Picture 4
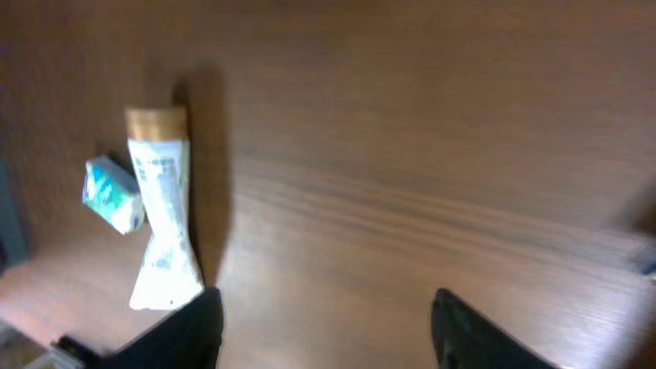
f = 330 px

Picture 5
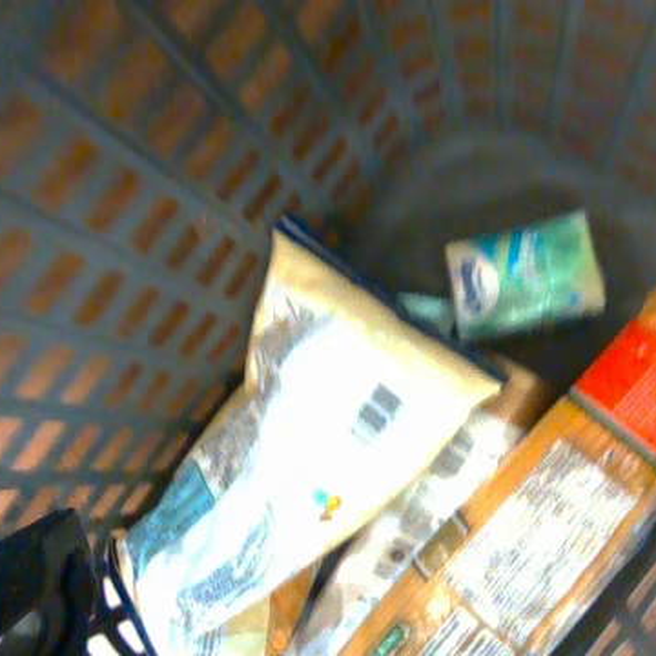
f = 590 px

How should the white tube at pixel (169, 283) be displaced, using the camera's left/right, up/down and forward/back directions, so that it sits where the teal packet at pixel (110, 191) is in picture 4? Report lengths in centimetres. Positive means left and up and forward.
6.8, 9.2, 1.2
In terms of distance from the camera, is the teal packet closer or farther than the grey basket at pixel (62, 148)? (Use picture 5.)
farther
